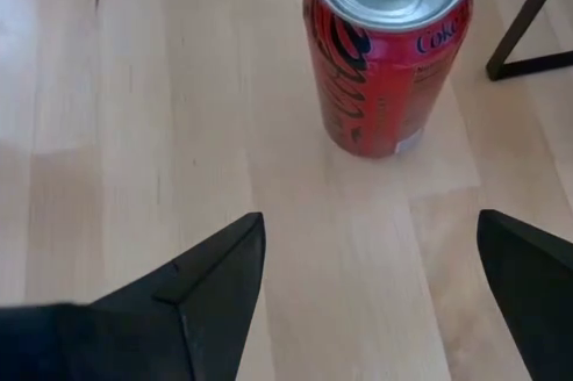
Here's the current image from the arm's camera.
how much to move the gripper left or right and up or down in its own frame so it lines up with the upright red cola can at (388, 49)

The gripper should go 0.01 meters to the right and 0.05 meters up.

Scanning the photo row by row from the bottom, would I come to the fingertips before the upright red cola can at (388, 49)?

Yes.

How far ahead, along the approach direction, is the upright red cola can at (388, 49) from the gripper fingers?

Something like 0.04 meters.

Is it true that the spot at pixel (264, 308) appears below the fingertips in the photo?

Yes.

